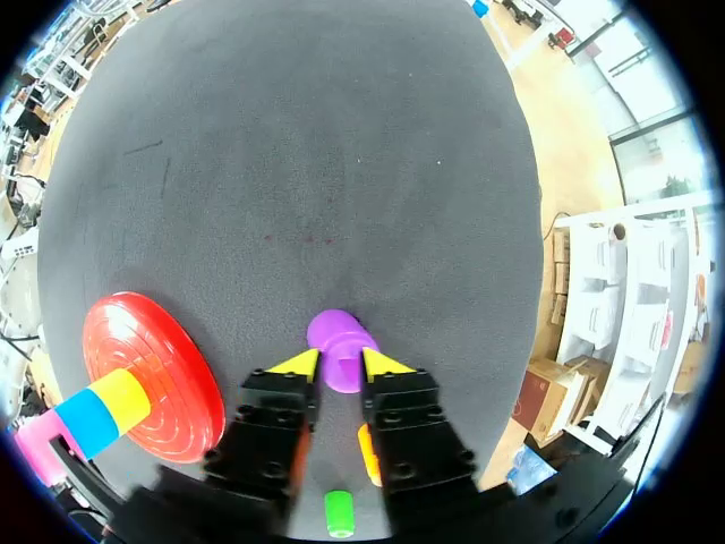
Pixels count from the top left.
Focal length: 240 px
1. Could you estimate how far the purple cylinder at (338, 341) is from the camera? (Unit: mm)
About 108 millimetres
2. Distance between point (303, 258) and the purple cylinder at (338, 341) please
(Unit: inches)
About 3 inches
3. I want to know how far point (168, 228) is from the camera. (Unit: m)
About 0.15 metres
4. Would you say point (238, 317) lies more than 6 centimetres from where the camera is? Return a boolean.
True
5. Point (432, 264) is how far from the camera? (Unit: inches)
About 6 inches
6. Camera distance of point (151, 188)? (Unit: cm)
About 14 centimetres
